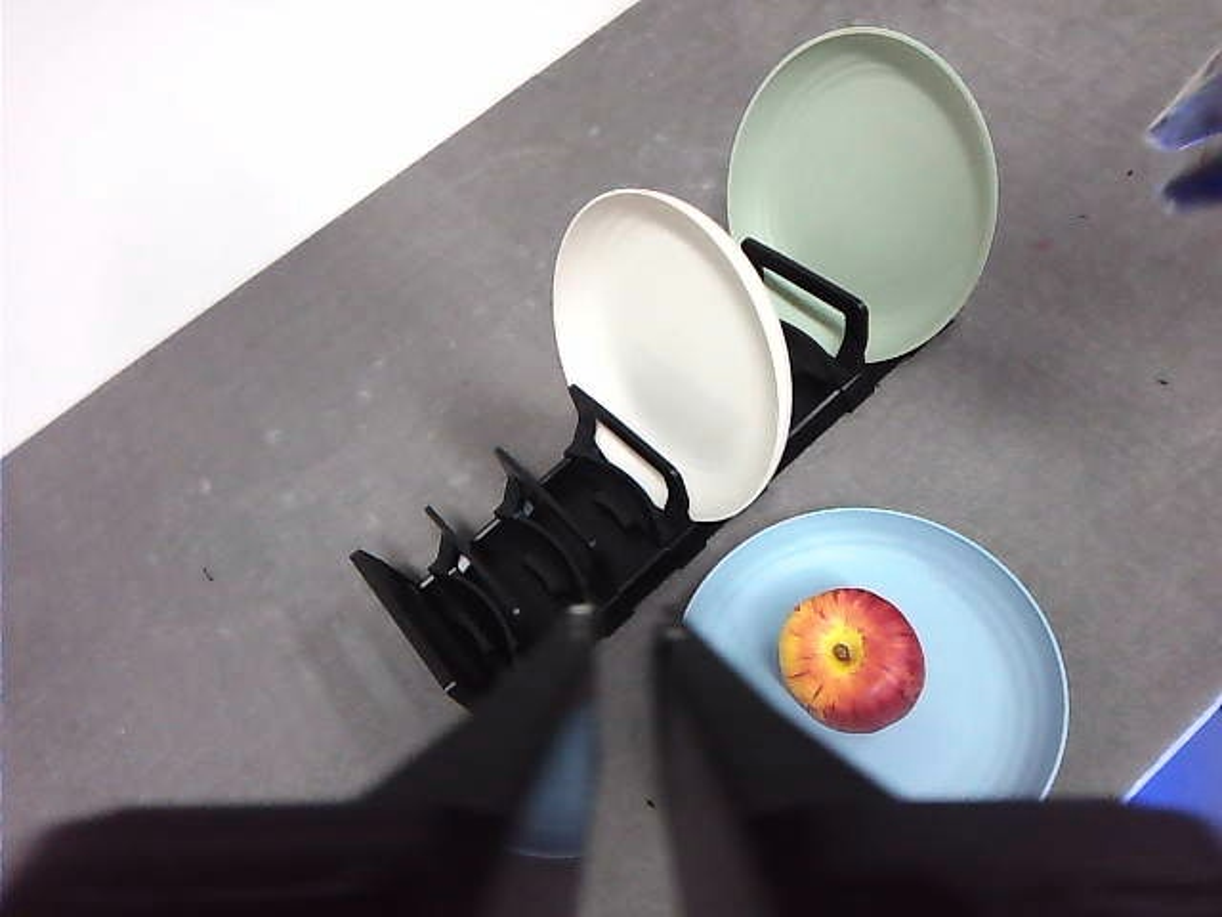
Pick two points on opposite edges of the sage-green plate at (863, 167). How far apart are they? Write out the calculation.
Actual size ≈ 18.4 cm
Opposite edges: (765, 81), (978, 276)
Apparent size = √((978 − 765)² + (276 − 81)²) = 289 px
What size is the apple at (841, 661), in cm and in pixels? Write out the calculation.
Actual size ≈ 6.8 cm
Opposite edges: (779, 661), (923, 661)
Apparent size = 923 − 779 = 144 px
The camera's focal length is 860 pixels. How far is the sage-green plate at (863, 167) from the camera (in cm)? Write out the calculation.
Depth = focal length × actual size ÷ apparent size = 860 × 18.4 ÷ 289 = 54.8 cm
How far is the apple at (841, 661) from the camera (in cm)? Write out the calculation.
Depth = focal length × actual size ÷ apparent size = 860 × 6.8 ÷ 144 = 40.6 cm
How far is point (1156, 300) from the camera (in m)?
0.56
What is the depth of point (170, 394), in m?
0.77
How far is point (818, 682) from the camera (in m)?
0.43
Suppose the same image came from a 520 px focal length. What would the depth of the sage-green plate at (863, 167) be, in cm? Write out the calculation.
Depth = focal length × actual size ÷ apparent size = 520 × 18.4 ÷ 289 = 33.1 cm
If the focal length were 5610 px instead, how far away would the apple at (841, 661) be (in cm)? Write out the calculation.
Depth = focal length × actual size ÷ apparent size = 5610 × 6.8 ÷ 144 = 264.9 cm
